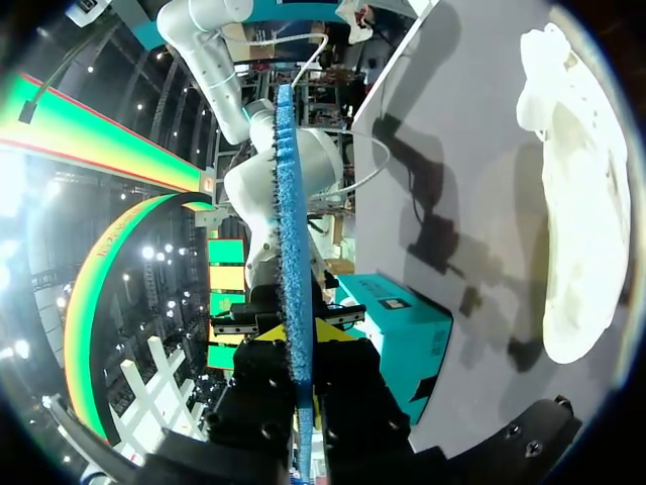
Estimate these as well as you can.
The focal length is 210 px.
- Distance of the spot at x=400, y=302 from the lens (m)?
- I'd say 0.391 metres.
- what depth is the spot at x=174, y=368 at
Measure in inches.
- I'd say 180.7 inches.
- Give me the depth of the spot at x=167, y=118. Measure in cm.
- Estimated at 443.4 centimetres.
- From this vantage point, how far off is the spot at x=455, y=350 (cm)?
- The depth is 26.9 centimetres.
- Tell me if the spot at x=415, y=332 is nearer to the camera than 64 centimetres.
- Yes
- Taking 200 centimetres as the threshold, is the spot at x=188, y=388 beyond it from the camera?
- Yes
